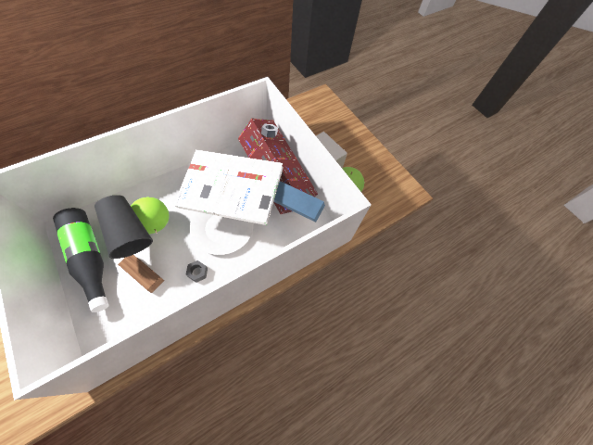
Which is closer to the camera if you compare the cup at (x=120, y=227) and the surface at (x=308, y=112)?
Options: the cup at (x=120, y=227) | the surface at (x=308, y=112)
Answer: the cup at (x=120, y=227)
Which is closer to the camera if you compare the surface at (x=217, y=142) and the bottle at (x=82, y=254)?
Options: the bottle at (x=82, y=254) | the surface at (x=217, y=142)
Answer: the bottle at (x=82, y=254)
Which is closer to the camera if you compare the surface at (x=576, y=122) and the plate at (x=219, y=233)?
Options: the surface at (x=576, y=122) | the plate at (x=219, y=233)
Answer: the plate at (x=219, y=233)
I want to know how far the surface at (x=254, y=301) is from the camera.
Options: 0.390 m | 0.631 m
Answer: 0.631 m
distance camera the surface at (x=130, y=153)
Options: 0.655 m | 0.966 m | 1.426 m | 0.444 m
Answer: 0.655 m
